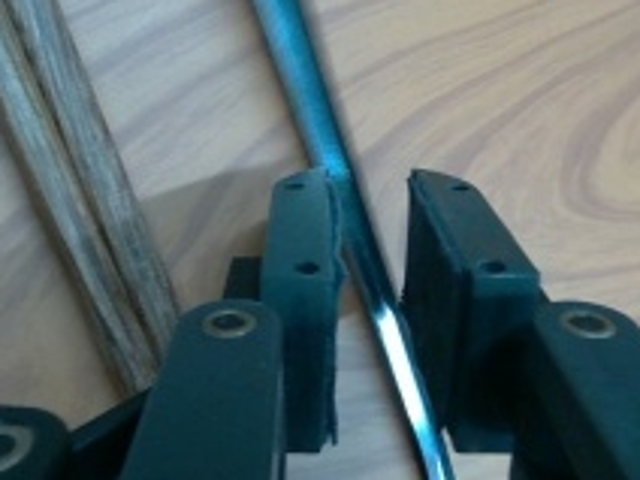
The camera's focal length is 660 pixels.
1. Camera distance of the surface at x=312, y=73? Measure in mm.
about 113 millimetres
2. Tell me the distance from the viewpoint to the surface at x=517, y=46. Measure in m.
about 0.138 metres
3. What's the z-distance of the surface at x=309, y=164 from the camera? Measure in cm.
about 11.1 centimetres
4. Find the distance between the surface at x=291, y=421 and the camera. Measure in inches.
about 3.0 inches
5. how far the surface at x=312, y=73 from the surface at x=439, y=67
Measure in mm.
about 29 millimetres
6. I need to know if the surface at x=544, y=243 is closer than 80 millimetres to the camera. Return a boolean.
false
